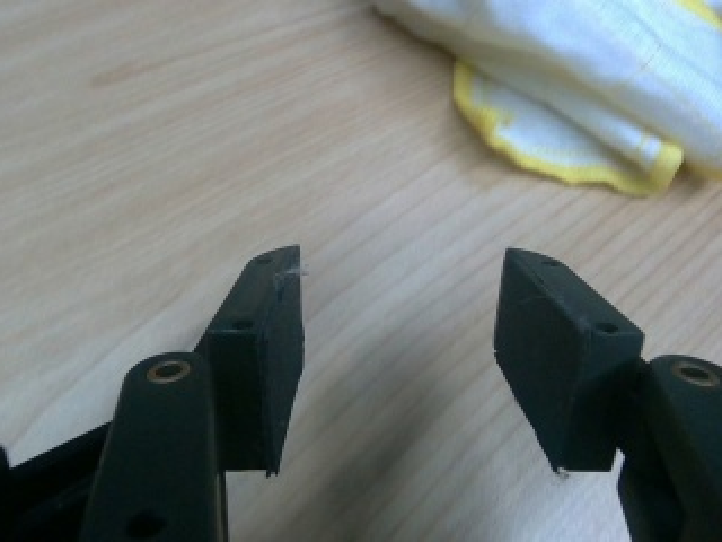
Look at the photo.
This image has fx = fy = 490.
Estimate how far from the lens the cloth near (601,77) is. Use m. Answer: Depth: 0.145 m.
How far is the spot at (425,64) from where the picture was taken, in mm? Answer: I'd say 186 mm.
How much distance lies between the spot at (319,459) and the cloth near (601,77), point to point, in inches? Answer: Best guess: 5.3 in.
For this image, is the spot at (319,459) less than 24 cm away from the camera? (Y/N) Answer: Y
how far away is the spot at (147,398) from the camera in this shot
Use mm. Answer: The spot at (147,398) sits about 62 mm away.
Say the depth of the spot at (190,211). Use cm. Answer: Approximately 14.9 cm.
